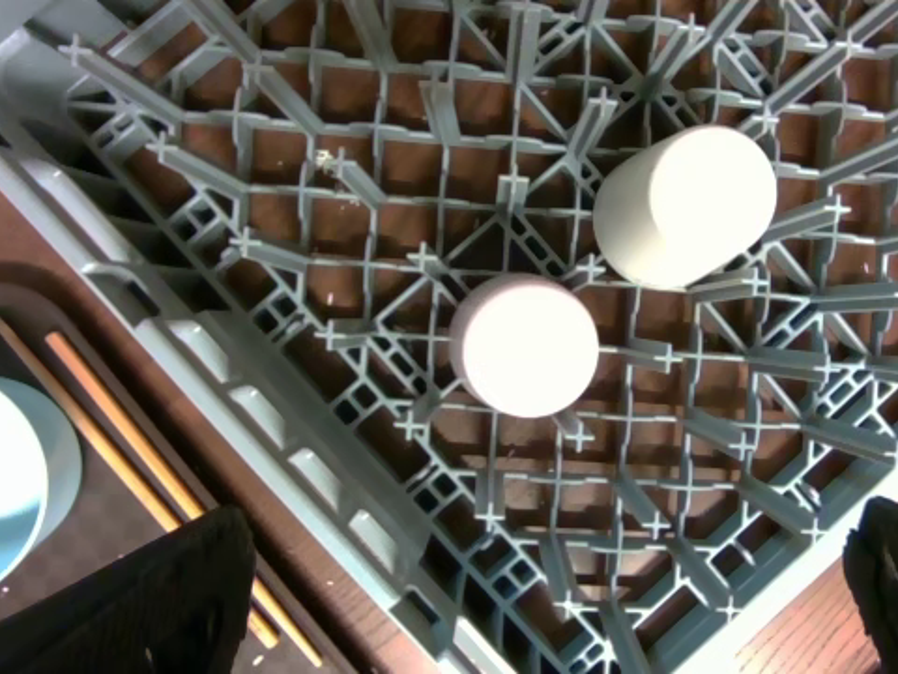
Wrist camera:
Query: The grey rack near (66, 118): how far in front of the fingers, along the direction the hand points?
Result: 26.7 cm.
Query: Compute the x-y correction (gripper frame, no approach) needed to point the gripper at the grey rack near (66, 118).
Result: Left 25.6 cm; up 4.2 cm.
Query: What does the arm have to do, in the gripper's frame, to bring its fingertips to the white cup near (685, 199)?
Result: Right 6.0 cm; up 1.6 cm; forward 18.7 cm.
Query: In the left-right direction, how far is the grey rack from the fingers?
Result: Left 25.6 cm.
